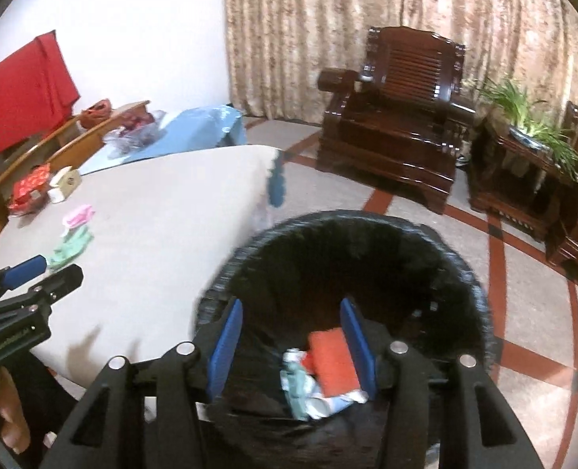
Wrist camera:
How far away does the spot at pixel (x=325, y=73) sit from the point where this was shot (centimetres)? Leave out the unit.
108.6
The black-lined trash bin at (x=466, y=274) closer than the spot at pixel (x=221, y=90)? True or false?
True
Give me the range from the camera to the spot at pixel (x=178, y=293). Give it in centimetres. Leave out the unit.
29.3
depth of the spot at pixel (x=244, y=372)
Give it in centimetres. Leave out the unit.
25.7
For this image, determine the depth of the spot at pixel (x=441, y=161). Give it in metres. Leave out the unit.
0.977
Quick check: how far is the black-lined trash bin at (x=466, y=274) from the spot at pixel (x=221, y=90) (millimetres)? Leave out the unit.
2769
